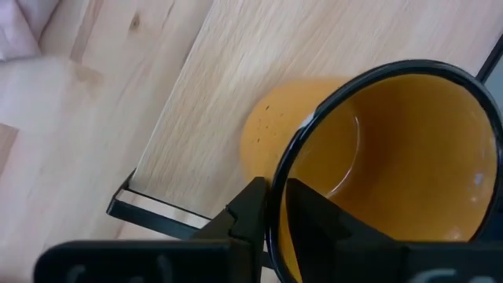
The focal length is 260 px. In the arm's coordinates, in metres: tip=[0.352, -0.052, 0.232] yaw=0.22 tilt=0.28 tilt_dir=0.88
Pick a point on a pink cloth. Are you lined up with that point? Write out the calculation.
Pink cloth: pixel (25, 14)
Spot straight below the gripper: (249, 158)
Error right in the picture ≈ -0.191 m
Error up in the picture ≈ 0.122 m
Picture right, in the arm's axes = (cos(yaw), sin(yaw)) = (cos(0.22), sin(0.22)) = (0.976, 0.218)
Picture up, in the arm's axes = (-sin(yaw), cos(yaw)) = (-0.218, 0.976)
Move = error right · picture right + error up · picture up = -0.191 · (0.976, 0.218) + 0.122 · (-0.218, 0.976) = (-0.213, 0.077) m
Target = tip + move = (0.352, -0.052) + (-0.213, 0.077) = (0.139, 0.025) m
Length of the move = √((-0.213)² + 0.077²) = 0.226 m
Lined up (within 0.02 m)? 0.226 ≥ 0.02, so no
